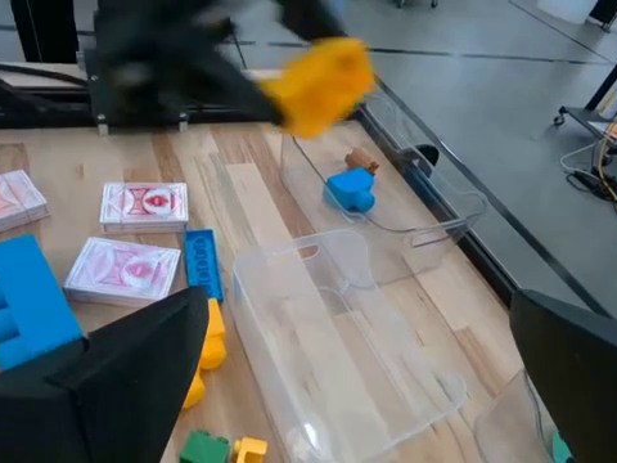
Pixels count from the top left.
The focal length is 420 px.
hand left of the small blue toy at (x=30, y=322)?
no

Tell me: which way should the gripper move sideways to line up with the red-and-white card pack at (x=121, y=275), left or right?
left

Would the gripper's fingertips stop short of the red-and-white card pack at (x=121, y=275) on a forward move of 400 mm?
no

